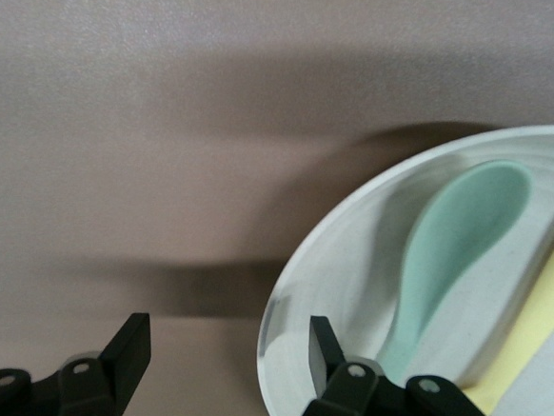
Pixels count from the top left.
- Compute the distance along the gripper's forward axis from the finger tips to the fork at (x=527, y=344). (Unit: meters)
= 0.010
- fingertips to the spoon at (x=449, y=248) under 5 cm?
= No
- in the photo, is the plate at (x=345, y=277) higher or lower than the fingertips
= Higher
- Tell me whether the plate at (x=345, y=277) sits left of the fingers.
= No
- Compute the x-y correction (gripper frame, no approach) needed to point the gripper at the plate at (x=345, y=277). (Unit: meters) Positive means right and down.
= 0.053, -0.028
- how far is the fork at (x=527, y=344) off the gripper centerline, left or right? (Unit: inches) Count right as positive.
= 5.6
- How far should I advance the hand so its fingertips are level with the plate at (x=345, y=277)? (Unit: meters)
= 0.008
